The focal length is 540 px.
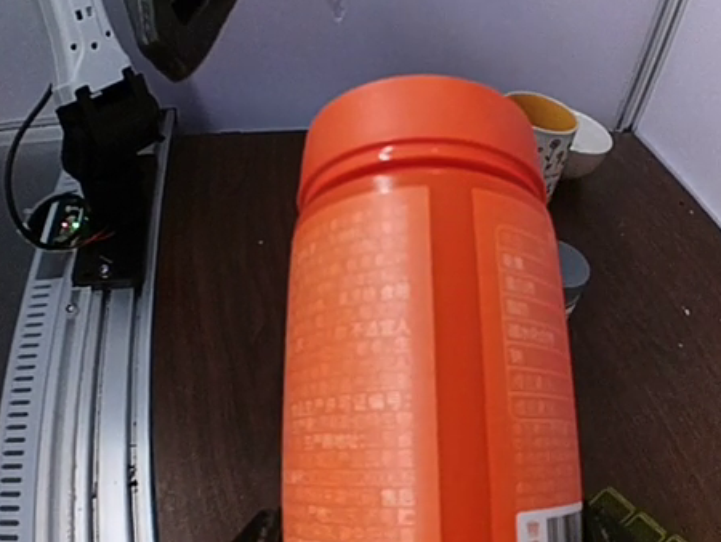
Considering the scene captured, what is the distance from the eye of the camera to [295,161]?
0.624 metres

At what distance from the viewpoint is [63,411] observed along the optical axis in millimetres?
368

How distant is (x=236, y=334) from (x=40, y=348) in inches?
6.77

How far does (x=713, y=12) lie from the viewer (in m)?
0.612

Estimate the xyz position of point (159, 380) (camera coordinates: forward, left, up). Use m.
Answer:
(0.403, 0.159, -0.086)

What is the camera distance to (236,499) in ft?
1.132

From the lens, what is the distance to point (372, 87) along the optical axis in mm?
95

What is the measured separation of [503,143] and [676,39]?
837 millimetres

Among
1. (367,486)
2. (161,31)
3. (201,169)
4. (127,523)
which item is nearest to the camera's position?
(367,486)

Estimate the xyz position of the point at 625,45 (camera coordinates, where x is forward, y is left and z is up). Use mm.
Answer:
(740, -416, 359)

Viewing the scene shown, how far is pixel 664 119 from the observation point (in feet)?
2.476

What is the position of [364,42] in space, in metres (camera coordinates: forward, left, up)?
(0.674, -0.001, 0.300)

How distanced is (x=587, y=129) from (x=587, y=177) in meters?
0.065

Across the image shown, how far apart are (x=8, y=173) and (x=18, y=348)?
0.191 m

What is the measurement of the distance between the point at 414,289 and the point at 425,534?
3.4 cm

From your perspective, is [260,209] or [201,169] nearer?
[260,209]

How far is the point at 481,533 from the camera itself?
2.52 inches

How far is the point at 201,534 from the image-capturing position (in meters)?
0.324

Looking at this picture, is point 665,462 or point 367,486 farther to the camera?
point 665,462

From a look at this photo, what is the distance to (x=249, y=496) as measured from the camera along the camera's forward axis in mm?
348

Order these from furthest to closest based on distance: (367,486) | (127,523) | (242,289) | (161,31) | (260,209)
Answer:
(260,209), (242,289), (127,523), (161,31), (367,486)

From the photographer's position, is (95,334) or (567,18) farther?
(567,18)

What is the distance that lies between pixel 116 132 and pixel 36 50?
295 mm
